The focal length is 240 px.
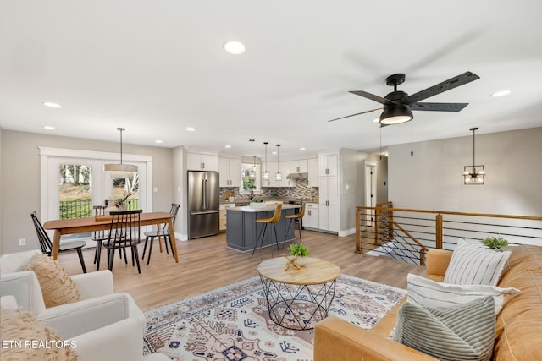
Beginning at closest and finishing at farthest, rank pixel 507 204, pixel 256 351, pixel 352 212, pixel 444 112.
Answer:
pixel 256 351, pixel 444 112, pixel 507 204, pixel 352 212

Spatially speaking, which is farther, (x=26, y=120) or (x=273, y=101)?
(x=26, y=120)

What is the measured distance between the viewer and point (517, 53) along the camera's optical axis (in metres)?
1.89

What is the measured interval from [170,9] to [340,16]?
1012 millimetres

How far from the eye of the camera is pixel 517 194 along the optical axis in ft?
15.2

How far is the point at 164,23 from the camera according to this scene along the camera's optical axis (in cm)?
151

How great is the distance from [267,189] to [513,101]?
7005mm

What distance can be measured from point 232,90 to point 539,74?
2.94 meters

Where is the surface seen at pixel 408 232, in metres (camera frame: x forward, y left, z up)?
(6.01, -3.45, -1.32)

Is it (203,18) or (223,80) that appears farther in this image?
(223,80)

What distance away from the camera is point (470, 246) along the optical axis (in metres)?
2.03

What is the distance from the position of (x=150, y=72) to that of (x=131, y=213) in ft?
7.83

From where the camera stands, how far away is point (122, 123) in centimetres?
387

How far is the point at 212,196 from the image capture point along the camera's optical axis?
649 centimetres

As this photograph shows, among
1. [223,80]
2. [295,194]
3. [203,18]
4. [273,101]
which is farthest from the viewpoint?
[295,194]

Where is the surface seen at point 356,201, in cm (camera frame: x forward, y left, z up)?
(708, -251, -63)

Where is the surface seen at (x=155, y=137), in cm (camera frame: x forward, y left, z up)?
(498, 240, 90)

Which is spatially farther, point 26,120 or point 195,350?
point 26,120

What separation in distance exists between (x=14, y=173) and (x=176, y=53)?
4.71 metres

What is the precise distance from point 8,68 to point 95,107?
105 cm

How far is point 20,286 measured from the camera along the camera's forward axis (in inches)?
50.6

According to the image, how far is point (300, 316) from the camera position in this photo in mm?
2486

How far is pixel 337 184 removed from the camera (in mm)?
6590
